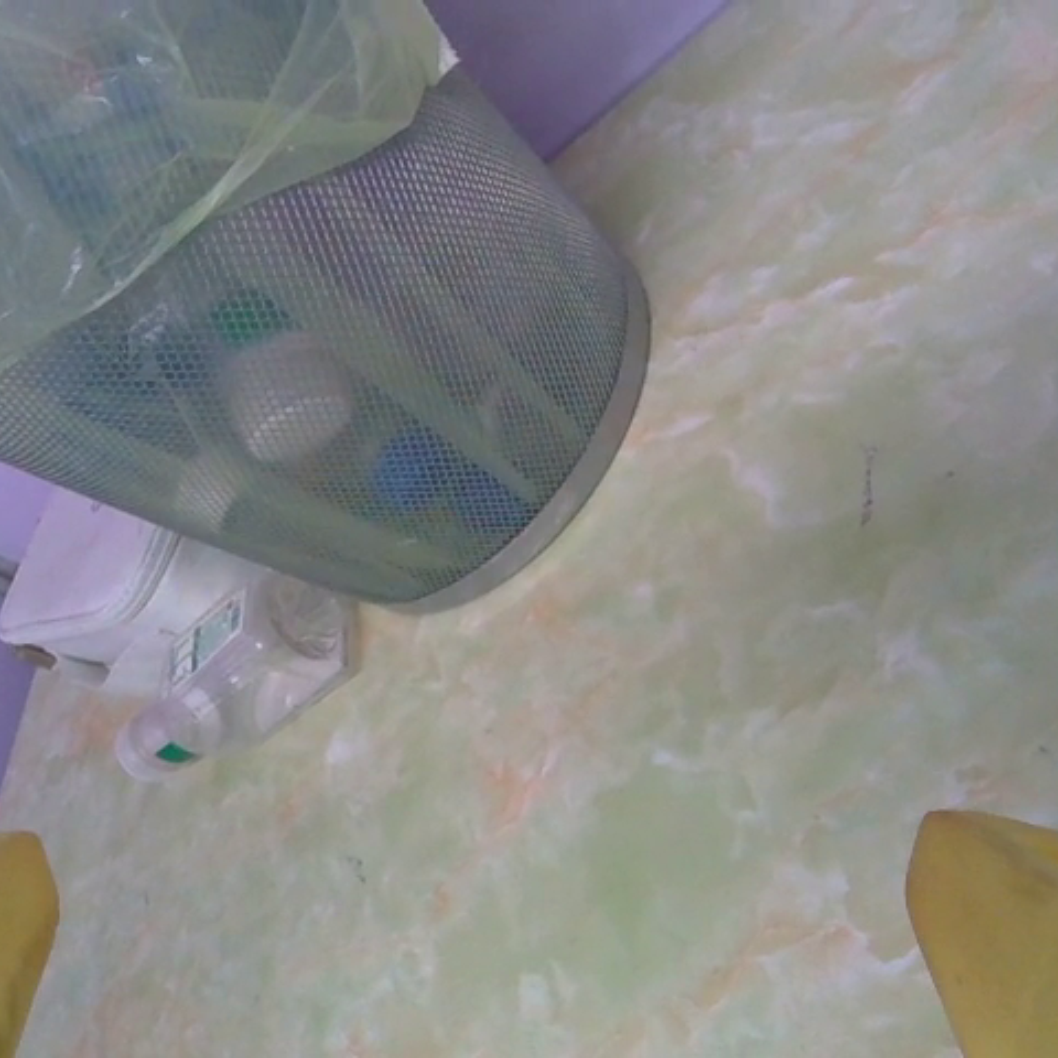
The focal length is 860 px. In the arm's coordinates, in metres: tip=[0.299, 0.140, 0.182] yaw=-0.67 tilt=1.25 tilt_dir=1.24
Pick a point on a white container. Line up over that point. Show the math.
White container: pixel (106, 583)
Spot straight below the gripper: (1028, 1029)
Error right in the picture ≈ -0.331 m
Error up in the picture ≈ 0.237 m
Picture right, in the arm's axes = (cos(yaw), sin(yaw)) = (cos(-0.67), sin(-0.67)) = (0.784, -0.621)
Picture up, in the arm's axes = (-sin(yaw), cos(yaw)) = (0.621, 0.784)
Move = error right * picture right + error up * picture up = -0.331 * (0.784, -0.621) + 0.237 * (0.621, 0.784) = (-0.112, 0.391) m
Target = tip + move = (0.299, 0.140) + (-0.112, 0.391) = (0.187, 0.531) m
Length of the move = sqrt((-0.112)^2 + 0.391^2) = 0.407 m
Lined up before the move (within 0.02 m)? 0.407 >= 0.02, so no
